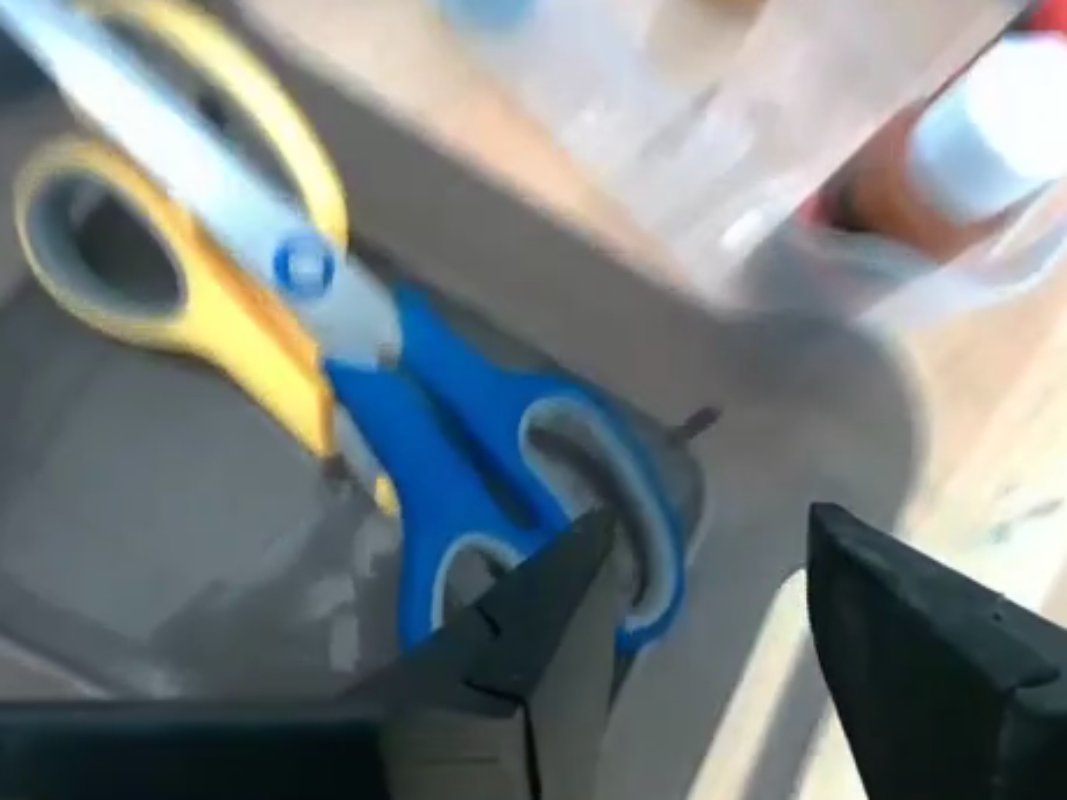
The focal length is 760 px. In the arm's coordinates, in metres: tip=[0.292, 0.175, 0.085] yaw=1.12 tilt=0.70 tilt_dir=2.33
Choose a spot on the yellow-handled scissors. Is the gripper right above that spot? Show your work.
Yellow-handled scissors: at (182, 231)
Going straight down, the gripper lands at: (580, 575)
Error right in the image ≈ -0.092 m
Error up in the image ≈ 0.063 m
Image right, in the arm's axes = (cos(yaw), sin(yaw)) = (cos(1.12), sin(1.12)) = (0.436, 0.900)
Image up, in the arm's axes = (-sin(yaw), cos(yaw)) = (-0.900, 0.436)
Move = error right × image right + error up × image up = -0.092 × (0.436, 0.900) + 0.063 × (-0.900, 0.436) = (-0.097, -0.055) m
Target = tip + move = (0.292, 0.175) + (-0.097, -0.055) = (0.195, 0.120) m
Distance to move = √((-0.097)² + (-0.055)²) = 0.112 m
Lined up (within 0.02 m)? 0.112 ≥ 0.02, so no
